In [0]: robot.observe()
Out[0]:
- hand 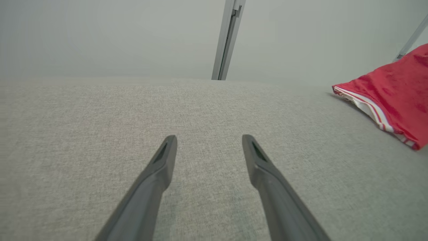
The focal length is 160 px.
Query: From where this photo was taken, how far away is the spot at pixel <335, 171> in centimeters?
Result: 17.5 cm
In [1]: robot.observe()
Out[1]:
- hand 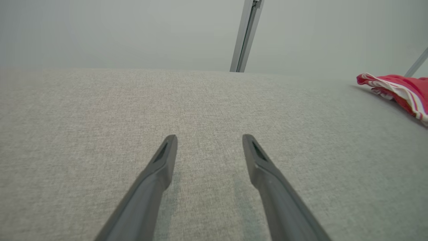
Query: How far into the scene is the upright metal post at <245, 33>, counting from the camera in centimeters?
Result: 58.0 cm
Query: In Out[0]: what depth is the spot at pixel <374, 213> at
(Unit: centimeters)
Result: 14.6 cm
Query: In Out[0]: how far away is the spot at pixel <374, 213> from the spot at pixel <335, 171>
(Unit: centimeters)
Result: 4.8 cm
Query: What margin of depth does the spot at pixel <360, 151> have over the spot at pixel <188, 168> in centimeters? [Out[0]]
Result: 7.2 cm
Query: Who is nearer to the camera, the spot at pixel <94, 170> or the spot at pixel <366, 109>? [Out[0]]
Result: The spot at pixel <94, 170>
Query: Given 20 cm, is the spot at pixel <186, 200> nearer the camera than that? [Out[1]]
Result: Yes
